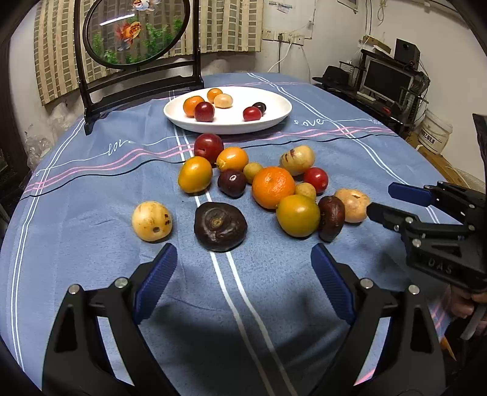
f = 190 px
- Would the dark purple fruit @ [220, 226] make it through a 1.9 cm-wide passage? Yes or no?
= No.
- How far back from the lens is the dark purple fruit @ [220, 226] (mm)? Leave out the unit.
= 154
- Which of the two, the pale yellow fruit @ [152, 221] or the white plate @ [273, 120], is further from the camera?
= white plate
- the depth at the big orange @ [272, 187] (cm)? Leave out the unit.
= 18
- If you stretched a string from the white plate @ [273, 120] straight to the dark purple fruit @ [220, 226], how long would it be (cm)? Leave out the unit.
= 20
